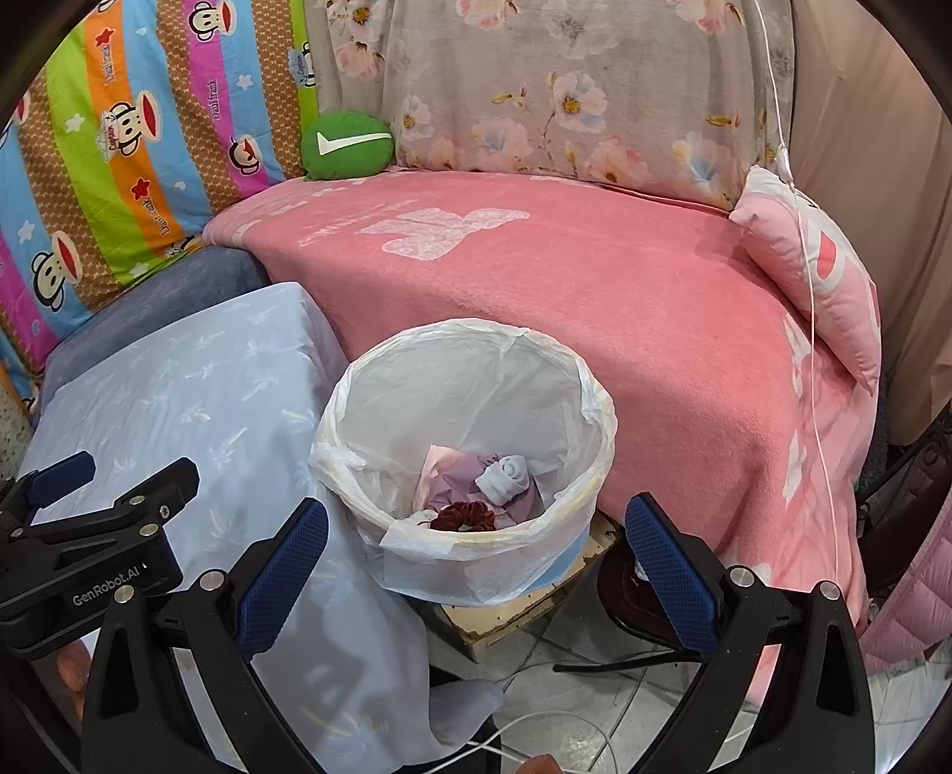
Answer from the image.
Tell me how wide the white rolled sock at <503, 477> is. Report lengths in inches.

Something like 2.6 in.

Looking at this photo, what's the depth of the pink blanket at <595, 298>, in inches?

Around 15.2 in.

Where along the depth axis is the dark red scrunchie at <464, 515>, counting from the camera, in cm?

Its depth is about 40.0 cm.

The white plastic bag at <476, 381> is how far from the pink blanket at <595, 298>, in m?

Around 0.167 m, point to point.

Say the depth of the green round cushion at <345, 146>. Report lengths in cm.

It's roughly 102.5 cm from the lens.

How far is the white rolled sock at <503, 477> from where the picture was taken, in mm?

Approximately 438 mm.

